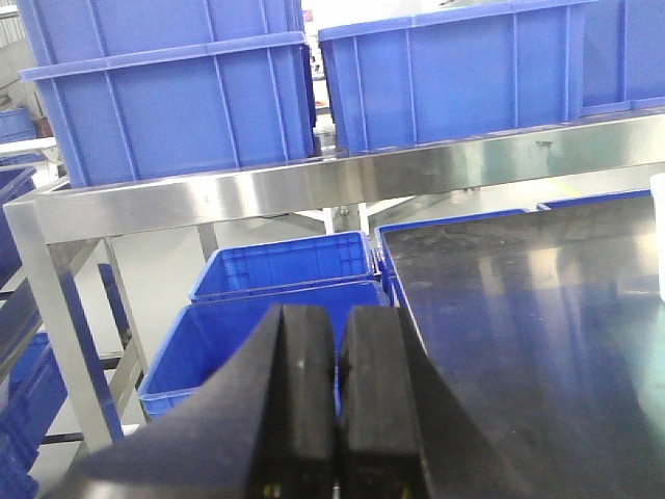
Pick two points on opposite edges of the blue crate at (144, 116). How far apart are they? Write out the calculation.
Real size ≈ 32.4 cm
Opposite edges: (53, 129), (307, 94)
Size in pixels = √((307 - 53)² + (129 - 94)²) = 256 px
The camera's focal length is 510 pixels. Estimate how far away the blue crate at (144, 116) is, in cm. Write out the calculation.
Depth = focal length · real size / size in pixels = 510 · 32.4 / 256 = 64.5 cm
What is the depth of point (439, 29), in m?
0.641
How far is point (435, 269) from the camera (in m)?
0.533
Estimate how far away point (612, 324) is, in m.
0.397
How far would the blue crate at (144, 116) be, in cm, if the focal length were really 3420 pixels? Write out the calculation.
Depth = focal length · real size / size in pixels = 3420 · 32.4 / 256 = 432.8 cm
